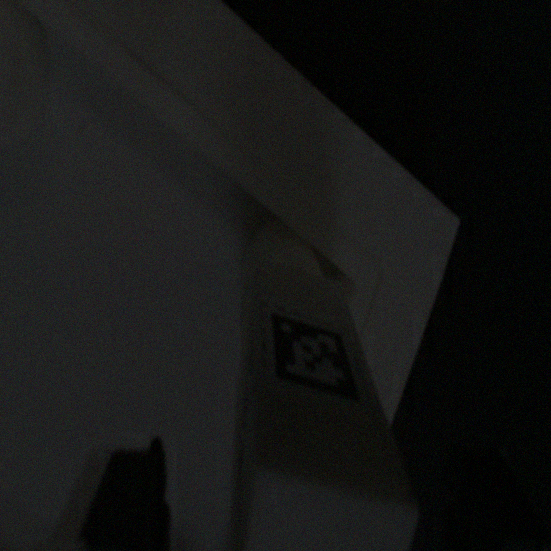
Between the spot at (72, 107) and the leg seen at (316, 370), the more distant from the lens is the spot at (72, 107).
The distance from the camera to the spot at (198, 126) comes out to 12.4 centimeters.
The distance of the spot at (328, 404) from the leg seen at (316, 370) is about 0.8 centimeters.
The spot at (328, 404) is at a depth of 8.5 centimeters.
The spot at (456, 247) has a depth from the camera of 16.5 centimeters.
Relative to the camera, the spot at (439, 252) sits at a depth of 13.6 centimeters.
